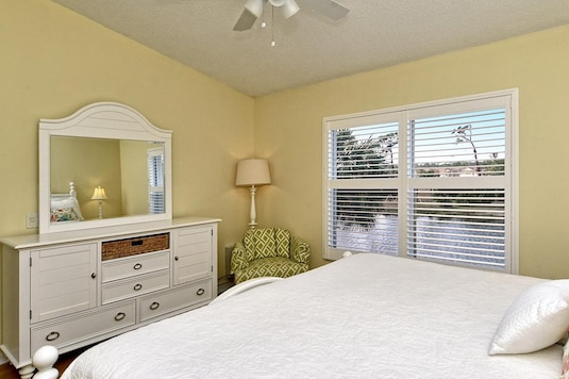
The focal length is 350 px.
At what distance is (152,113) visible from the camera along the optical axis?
347 centimetres

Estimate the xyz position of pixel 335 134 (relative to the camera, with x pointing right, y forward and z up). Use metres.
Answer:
(0.55, 3.71, 0.59)

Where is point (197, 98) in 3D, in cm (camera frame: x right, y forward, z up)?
(-95, 384, 100)

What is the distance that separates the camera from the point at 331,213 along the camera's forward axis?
374 centimetres

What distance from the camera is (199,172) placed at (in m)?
3.86

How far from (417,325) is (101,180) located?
2785 mm

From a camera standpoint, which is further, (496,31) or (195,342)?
(496,31)

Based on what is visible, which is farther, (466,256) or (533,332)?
(466,256)

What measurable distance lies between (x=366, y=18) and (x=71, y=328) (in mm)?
3119

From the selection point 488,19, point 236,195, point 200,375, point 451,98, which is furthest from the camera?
point 236,195

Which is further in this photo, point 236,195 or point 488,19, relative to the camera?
point 236,195

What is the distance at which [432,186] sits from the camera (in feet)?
9.86

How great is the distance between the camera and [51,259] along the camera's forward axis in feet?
8.00

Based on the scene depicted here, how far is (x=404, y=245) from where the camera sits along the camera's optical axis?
317 centimetres

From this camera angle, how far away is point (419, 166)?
3.09m

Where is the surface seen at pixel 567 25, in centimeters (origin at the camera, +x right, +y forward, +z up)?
(200, 237, 116)

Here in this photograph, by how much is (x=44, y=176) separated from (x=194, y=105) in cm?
160

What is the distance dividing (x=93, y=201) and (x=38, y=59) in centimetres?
117

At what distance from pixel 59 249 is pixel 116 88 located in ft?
4.99

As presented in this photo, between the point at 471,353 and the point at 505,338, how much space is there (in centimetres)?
12

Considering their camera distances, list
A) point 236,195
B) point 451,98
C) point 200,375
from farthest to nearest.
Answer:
point 236,195 > point 451,98 > point 200,375

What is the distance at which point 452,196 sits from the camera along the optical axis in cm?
289

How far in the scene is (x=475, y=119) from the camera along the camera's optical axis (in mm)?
2775
